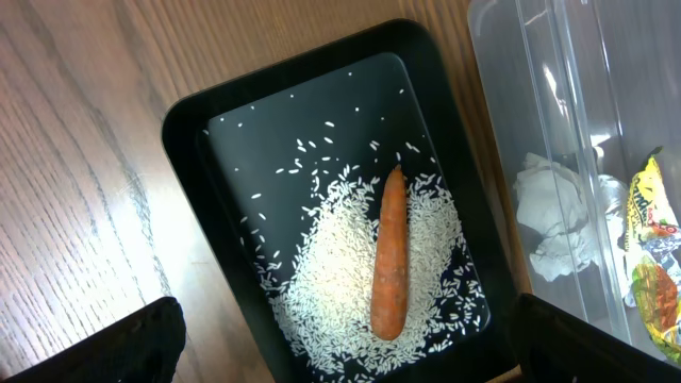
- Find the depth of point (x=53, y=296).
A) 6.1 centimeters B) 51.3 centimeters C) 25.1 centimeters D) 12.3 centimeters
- C) 25.1 centimeters
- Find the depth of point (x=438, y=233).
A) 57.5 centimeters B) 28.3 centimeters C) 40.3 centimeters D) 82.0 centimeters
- B) 28.3 centimeters
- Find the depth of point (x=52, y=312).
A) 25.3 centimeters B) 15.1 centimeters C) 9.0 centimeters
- A) 25.3 centimeters
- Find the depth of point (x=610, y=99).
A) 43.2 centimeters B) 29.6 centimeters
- B) 29.6 centimeters
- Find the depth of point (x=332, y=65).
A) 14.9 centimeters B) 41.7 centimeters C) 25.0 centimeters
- C) 25.0 centimeters
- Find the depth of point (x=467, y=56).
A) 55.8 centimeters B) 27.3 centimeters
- B) 27.3 centimeters
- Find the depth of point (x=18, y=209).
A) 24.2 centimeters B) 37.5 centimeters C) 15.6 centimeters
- A) 24.2 centimeters
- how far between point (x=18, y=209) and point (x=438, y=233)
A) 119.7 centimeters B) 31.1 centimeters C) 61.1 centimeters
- B) 31.1 centimeters
